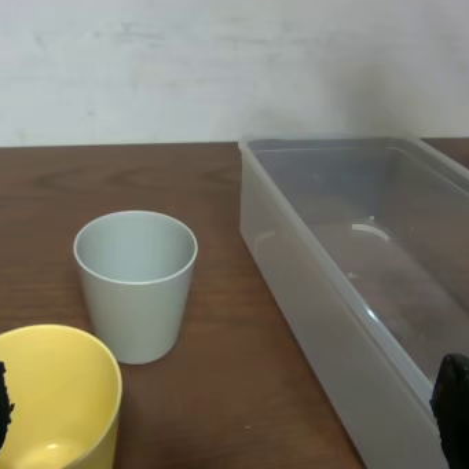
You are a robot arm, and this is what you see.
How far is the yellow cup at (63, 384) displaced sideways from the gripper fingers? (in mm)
The left/right gap between the gripper fingers and the yellow cup at (63, 384) measures 77 mm to the left.
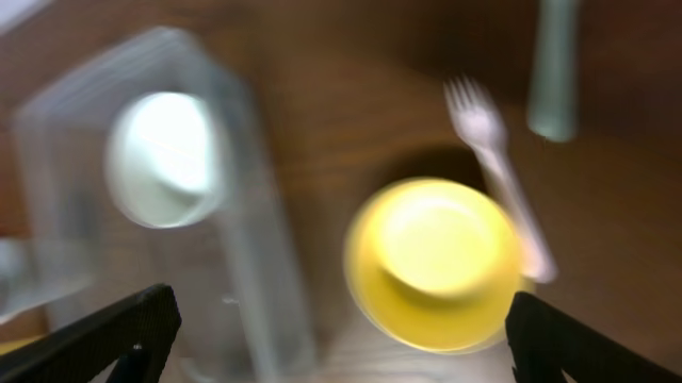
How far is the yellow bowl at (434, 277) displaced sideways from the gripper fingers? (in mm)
The left/right gap between the gripper fingers and the yellow bowl at (434, 277) measures 76 mm to the right.
